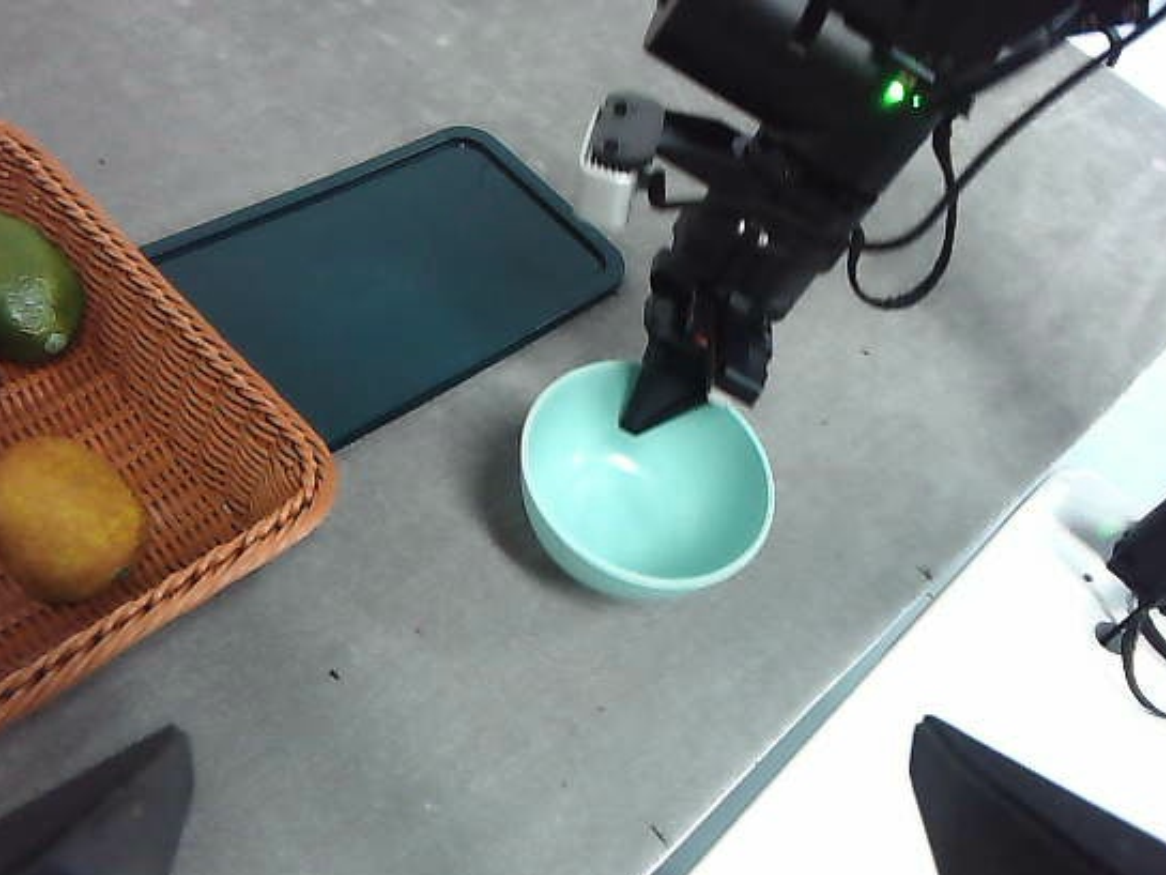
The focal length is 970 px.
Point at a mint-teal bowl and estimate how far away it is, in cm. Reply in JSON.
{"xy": [651, 514], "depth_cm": 50.8}
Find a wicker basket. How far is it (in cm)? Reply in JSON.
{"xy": [232, 476], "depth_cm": 44.7}
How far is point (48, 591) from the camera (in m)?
0.395
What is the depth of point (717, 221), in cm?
42.4
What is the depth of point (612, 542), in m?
0.496
